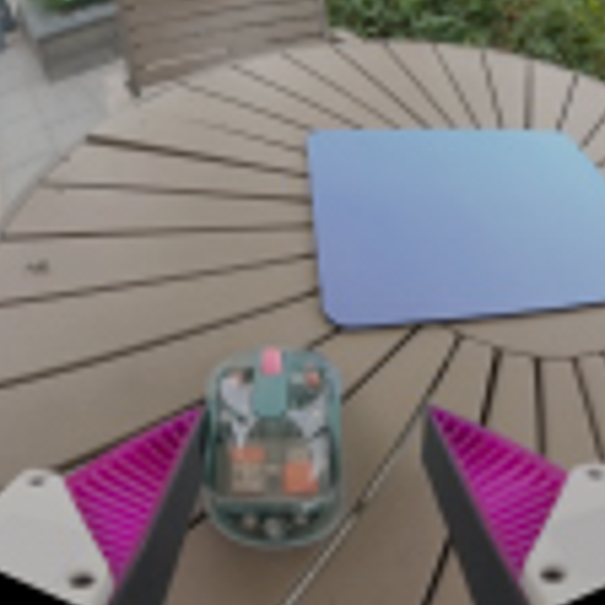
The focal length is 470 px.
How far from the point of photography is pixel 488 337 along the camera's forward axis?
0.25 meters

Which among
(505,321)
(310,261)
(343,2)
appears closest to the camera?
(505,321)

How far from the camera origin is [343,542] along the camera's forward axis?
0.600 ft

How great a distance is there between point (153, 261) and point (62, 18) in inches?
124.60

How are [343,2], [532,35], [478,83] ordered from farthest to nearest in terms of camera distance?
[343,2], [532,35], [478,83]

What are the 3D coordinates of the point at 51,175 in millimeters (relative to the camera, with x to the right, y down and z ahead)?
(-227, -106, 370)

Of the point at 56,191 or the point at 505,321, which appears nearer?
the point at 505,321

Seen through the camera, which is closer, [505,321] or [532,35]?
[505,321]

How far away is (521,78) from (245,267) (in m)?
0.46

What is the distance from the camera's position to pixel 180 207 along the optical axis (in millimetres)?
334

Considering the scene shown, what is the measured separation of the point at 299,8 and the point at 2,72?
3110mm

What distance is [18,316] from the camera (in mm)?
264

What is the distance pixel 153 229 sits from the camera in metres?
0.32

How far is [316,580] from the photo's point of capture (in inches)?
6.76

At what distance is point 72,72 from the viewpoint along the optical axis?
99.76 inches

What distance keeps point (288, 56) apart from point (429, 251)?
0.38 m

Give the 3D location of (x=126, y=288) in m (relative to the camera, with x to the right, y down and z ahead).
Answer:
(-0.110, -0.006, 0.282)

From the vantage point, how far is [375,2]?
200.6cm

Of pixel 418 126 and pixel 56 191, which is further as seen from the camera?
pixel 418 126

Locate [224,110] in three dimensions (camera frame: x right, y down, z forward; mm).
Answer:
(-79, -187, 436)

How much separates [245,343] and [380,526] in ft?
0.39

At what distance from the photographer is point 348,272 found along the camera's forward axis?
28.2 centimetres

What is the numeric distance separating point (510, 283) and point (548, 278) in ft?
0.10
